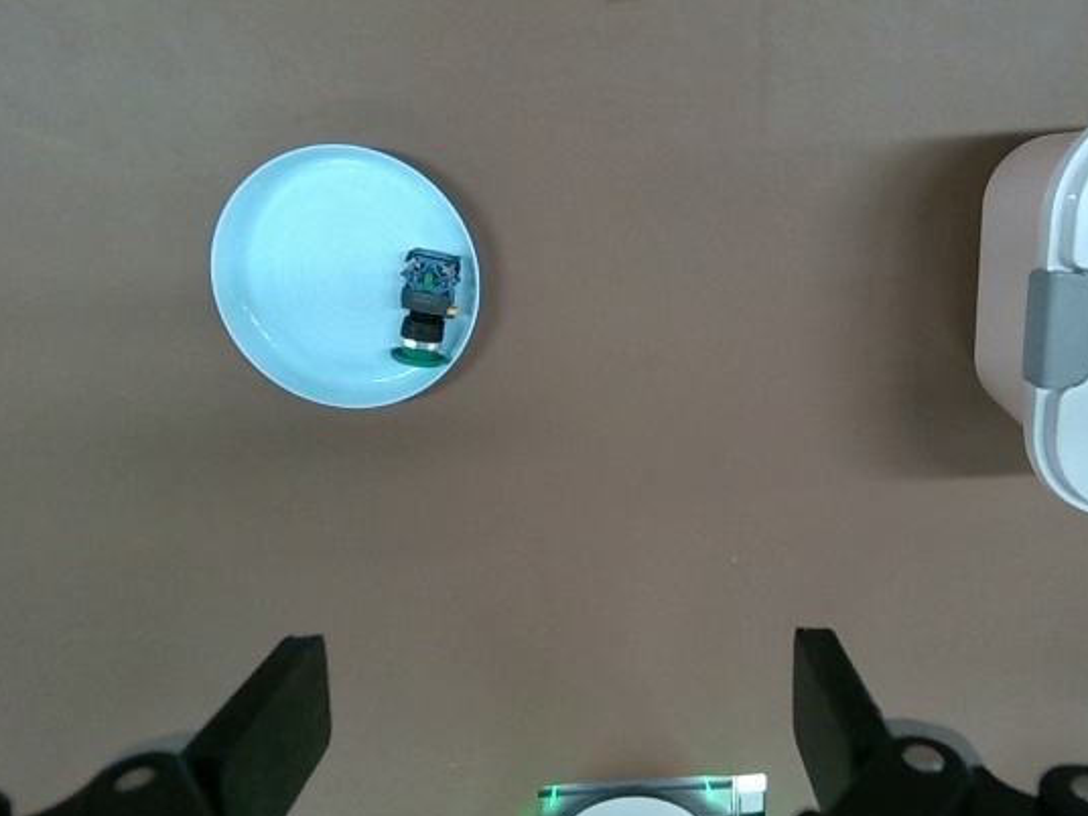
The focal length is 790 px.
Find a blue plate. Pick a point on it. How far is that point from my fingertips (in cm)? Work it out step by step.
Where the fingertips would meet: at (566, 645), depth ≈ 16.4 cm
Blue plate: at (313, 238), depth ≈ 55.0 cm
Ahead = object depth − fingertip depth = 55.0 − 16.4 = 38.6 cm
Right of the fingertips ≈ -20.1 cm
Down from the fingertips ≈ -13.9 cm
Straight-line distance = √(ahead² + right² + down²) = √(38.6² + (-20.1)² + (-13.9)²) = 45.7 cm
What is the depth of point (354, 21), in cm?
51.5
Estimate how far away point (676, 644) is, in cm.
64.2
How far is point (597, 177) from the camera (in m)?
0.54
